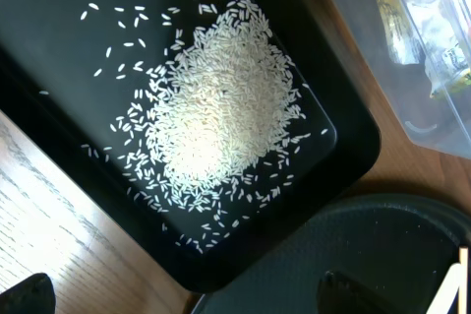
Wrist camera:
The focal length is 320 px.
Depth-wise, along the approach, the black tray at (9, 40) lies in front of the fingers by 164 mm.
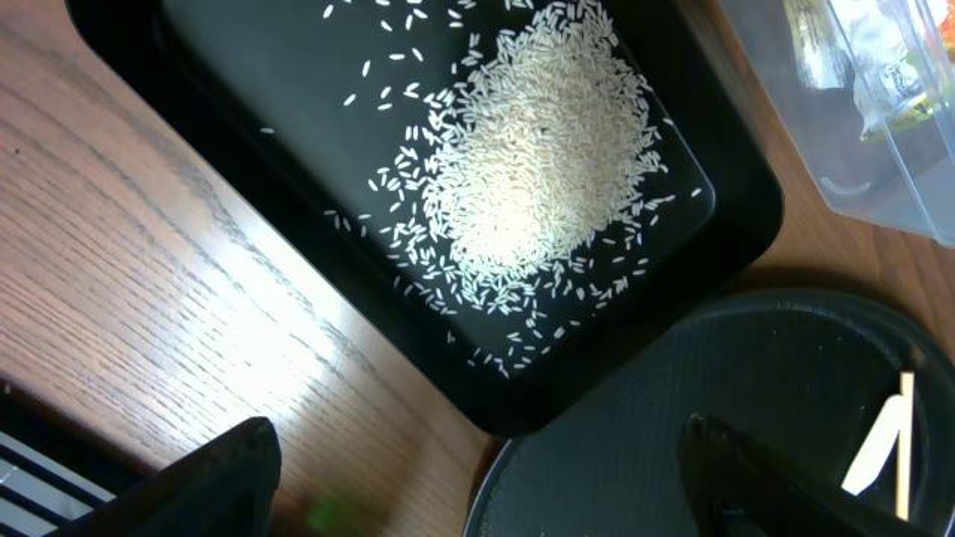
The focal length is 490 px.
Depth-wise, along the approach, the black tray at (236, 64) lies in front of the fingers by 164 mm.
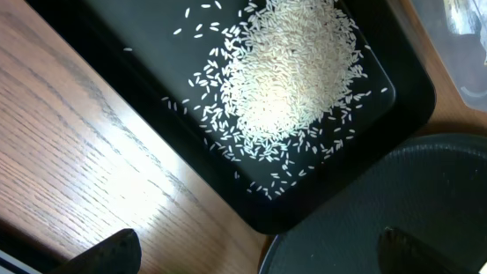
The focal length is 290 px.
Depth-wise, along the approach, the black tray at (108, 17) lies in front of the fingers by 163 mm.
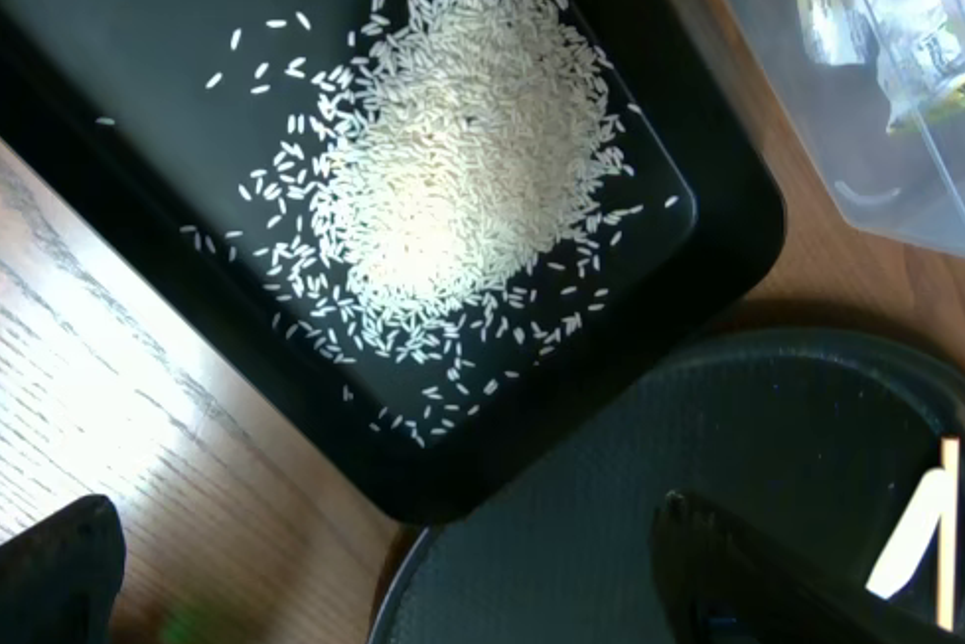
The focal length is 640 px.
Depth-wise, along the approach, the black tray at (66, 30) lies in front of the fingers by 165 mm.
